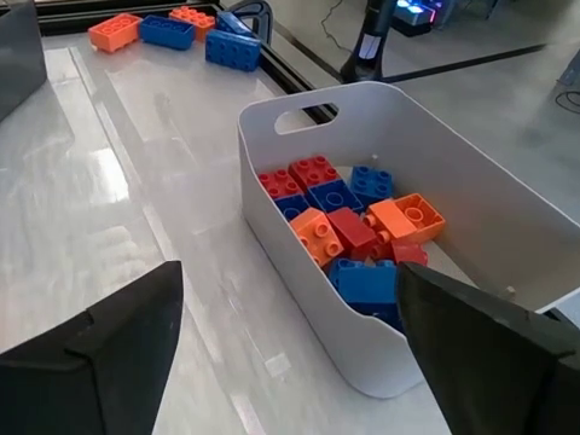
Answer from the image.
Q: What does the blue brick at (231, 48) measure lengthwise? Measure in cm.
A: 6.3
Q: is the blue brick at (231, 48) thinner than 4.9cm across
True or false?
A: true
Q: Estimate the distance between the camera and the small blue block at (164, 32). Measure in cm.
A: 48.1
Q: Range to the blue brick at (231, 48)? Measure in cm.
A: 45.4
